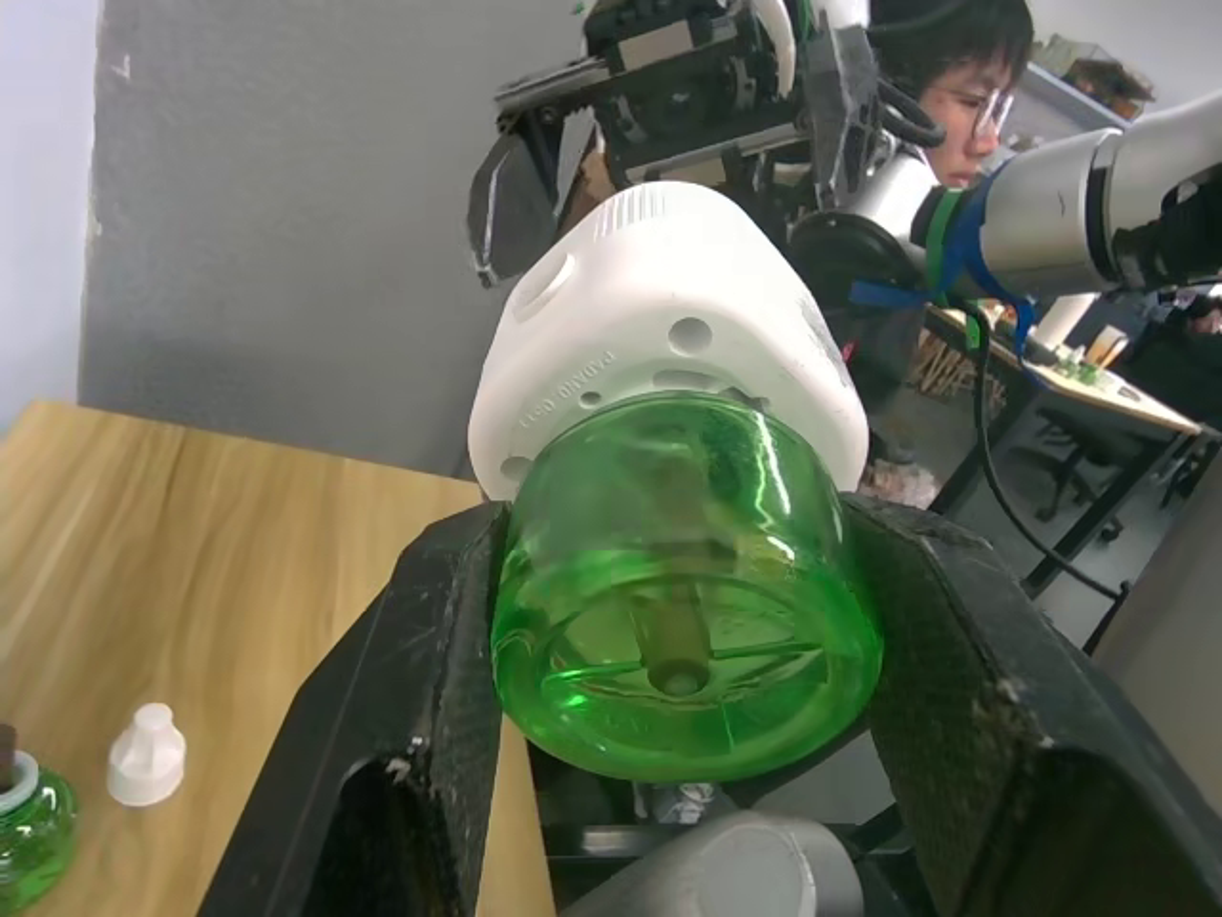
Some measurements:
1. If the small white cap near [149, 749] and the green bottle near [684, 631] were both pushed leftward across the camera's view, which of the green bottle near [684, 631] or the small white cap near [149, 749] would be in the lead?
the small white cap
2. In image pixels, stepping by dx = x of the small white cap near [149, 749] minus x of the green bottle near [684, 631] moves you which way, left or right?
left
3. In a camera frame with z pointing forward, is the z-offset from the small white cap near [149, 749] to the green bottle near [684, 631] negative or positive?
negative
